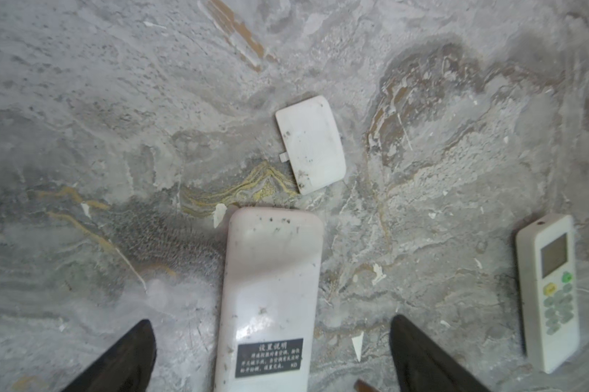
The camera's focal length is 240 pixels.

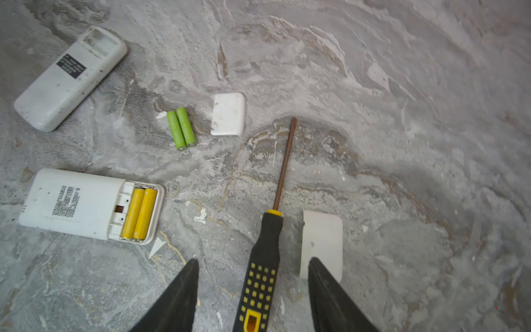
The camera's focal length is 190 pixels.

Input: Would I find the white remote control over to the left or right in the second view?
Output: left
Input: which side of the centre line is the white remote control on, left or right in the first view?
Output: right
